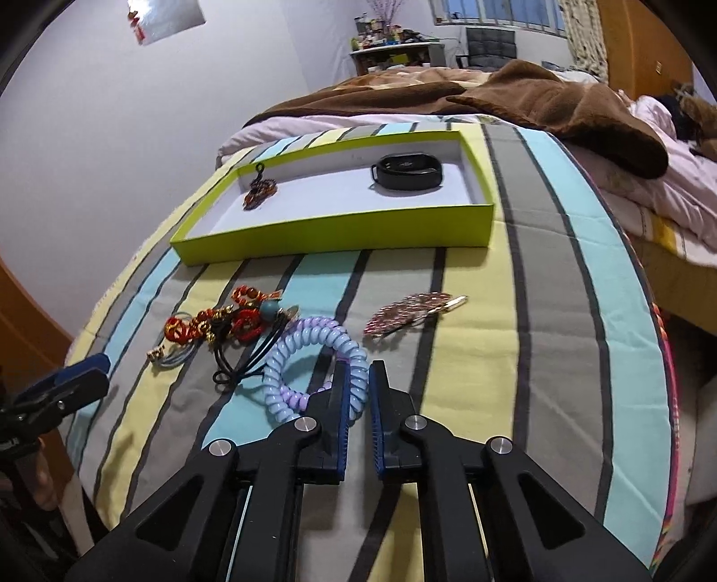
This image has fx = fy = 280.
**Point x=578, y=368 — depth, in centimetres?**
Estimated at 10.3cm.

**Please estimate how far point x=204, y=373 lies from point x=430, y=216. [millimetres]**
Around 175mm, point to point.

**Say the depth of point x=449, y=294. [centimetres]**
I'd estimate 14.8cm.

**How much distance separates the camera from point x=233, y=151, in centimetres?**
Looks like 66.8cm.

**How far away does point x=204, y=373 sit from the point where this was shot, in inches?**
It's about 6.2in away.

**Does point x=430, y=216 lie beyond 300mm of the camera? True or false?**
False

